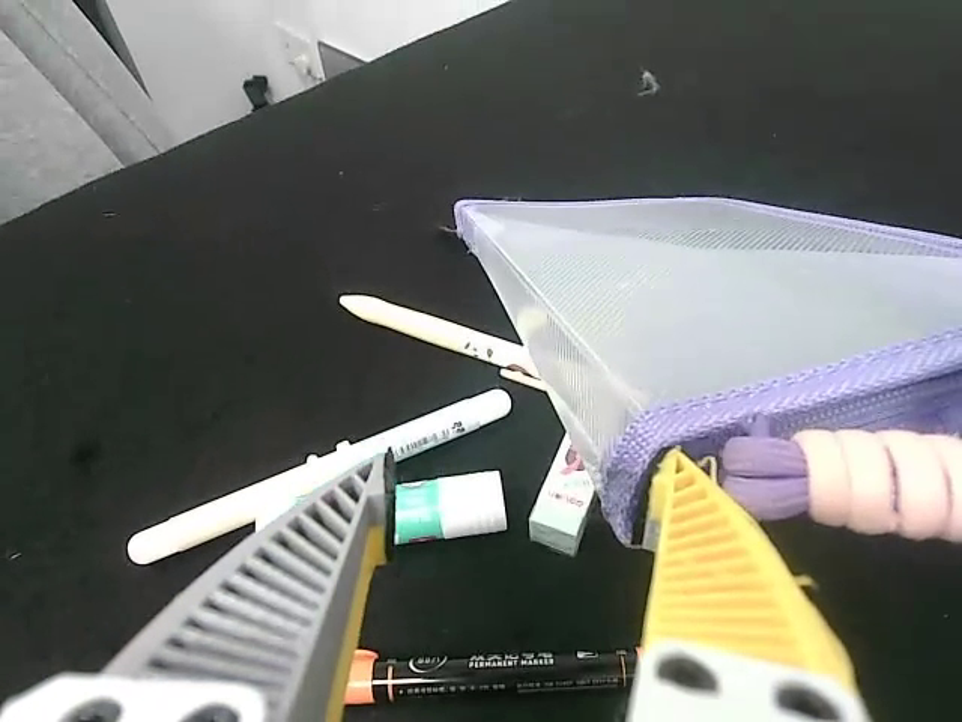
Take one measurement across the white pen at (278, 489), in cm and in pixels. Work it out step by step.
True span ≈ 15.2 cm
Edge pixels: (128, 552), (507, 395)
Apparent span = sqrt((507 - 128)^2 + (552 - 395)^2) = 410 px
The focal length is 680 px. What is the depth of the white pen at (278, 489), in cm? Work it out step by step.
Depth = focal length * true span / apparent span = 680 * 15.2 / 410 = 25.2 cm
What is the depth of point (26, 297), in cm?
37.4
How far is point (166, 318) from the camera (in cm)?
35.1
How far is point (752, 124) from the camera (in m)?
0.408
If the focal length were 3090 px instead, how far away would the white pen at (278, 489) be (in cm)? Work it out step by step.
Depth = focal length * true span / apparent span = 3090 * 15.2 / 410 = 114.6 cm
